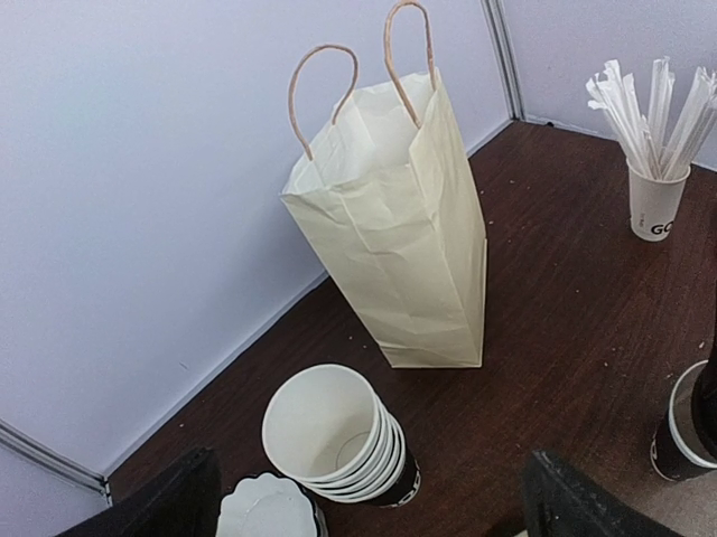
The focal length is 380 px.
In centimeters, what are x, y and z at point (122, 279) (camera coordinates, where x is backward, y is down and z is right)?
(-45.8, -0.1, -34.9)

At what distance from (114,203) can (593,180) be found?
73.2cm

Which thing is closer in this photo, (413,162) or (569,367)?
(413,162)

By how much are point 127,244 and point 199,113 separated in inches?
8.10

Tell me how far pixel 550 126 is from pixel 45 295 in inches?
37.65

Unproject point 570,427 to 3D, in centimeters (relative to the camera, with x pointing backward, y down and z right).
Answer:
(-32.3, 15.0, 20.4)

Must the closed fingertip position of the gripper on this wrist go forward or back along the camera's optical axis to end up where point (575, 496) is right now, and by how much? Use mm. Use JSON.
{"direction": "back", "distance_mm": 29}

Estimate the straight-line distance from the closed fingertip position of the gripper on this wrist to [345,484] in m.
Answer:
0.170

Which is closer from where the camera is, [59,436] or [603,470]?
[603,470]

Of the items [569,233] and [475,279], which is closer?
[475,279]

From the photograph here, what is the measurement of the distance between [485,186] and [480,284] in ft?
0.913

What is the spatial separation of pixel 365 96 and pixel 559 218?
1.104 feet

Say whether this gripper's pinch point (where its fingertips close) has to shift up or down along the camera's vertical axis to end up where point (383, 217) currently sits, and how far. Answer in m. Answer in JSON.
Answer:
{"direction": "up", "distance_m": 0.098}

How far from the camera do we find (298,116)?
1.729 ft

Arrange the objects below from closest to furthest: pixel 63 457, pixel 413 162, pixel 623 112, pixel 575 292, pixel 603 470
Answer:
pixel 413 162 < pixel 603 470 < pixel 623 112 < pixel 575 292 < pixel 63 457

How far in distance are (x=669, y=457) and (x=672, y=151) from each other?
35.8cm

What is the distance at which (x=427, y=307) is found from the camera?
1.125 ft

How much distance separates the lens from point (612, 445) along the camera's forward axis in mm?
292

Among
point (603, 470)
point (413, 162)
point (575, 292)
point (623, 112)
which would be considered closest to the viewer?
point (413, 162)

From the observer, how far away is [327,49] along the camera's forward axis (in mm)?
507

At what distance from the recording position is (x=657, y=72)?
0.334m

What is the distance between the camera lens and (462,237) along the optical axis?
0.353 metres

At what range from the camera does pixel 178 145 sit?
1.456 ft

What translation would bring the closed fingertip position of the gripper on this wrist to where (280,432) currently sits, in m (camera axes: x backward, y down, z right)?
(-0.170, 0.063, -0.068)

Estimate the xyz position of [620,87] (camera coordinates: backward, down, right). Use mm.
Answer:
(-338, -227, 297)

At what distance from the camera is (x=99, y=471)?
51.2cm

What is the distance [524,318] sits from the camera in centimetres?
43.4
